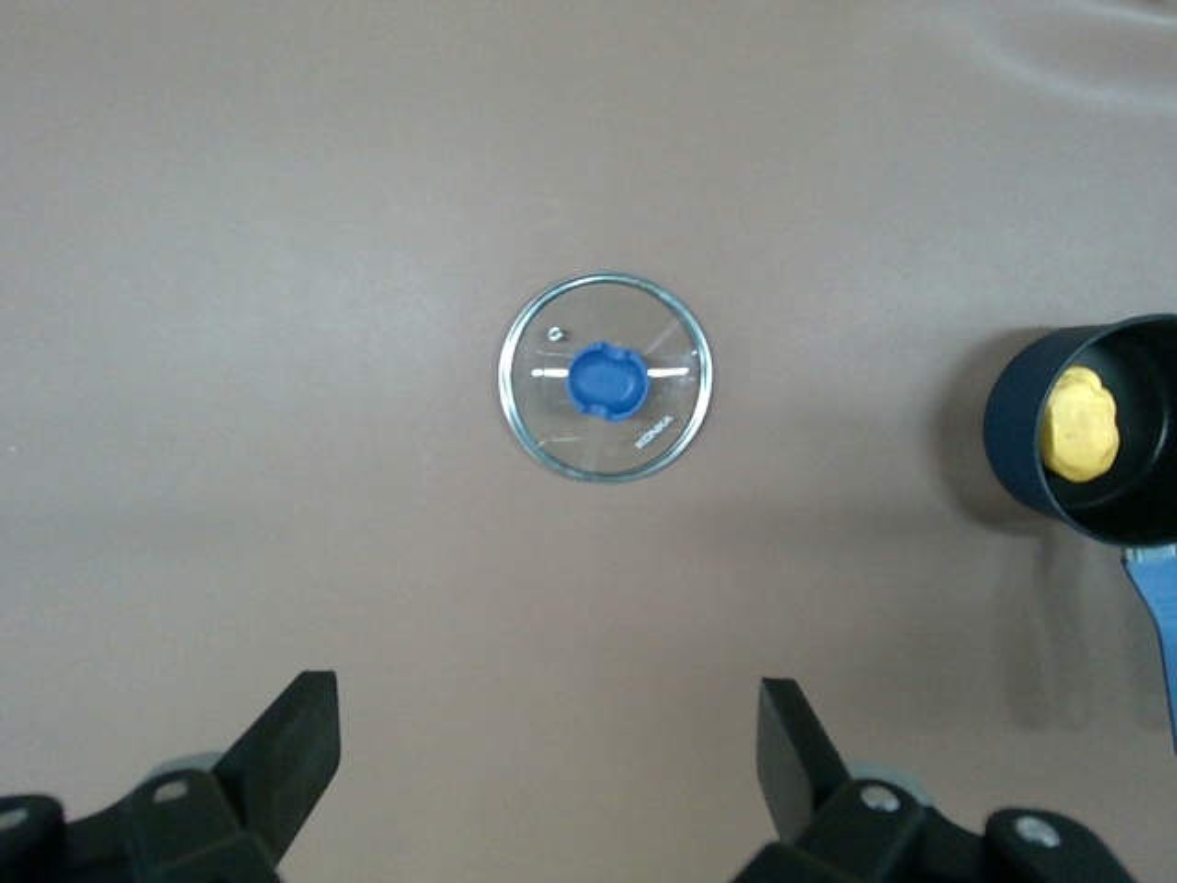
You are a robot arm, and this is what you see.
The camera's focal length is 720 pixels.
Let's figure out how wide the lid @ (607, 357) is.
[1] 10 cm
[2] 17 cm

2

